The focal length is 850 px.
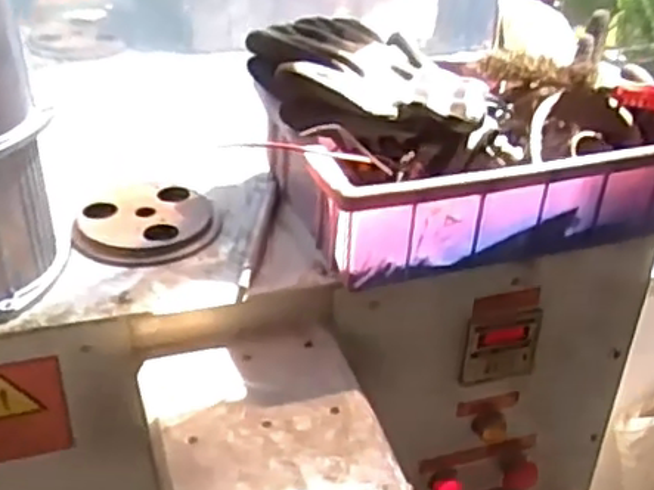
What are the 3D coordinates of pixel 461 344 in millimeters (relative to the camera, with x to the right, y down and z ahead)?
(122, 91, 764)

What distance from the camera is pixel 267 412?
0.603 m

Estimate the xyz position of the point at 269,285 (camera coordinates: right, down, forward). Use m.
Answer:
(-0.045, 0.032, 0.673)

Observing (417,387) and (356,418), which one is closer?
(356,418)

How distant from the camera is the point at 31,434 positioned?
0.669 meters

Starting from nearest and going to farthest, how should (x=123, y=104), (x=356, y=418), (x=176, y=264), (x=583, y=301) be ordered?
(x=356, y=418) → (x=176, y=264) → (x=583, y=301) → (x=123, y=104)

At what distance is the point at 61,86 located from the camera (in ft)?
3.489

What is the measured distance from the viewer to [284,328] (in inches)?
26.75

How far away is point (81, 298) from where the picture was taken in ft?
2.141

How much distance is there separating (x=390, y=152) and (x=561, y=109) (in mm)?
184

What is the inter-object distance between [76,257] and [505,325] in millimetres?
375

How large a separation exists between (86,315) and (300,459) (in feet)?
0.646

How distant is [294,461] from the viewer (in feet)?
1.866

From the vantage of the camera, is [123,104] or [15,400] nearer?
[15,400]

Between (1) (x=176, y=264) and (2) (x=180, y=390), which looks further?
(1) (x=176, y=264)

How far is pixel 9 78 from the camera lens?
588 millimetres

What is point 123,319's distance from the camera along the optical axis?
64.2 cm

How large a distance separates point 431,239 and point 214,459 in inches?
9.32

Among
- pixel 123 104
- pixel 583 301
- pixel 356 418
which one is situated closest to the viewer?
pixel 356 418

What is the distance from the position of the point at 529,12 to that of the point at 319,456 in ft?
1.705

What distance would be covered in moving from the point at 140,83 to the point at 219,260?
430 mm

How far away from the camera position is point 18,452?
67.6cm

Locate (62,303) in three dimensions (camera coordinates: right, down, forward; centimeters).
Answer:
(-19.6, 4.3, 64.6)
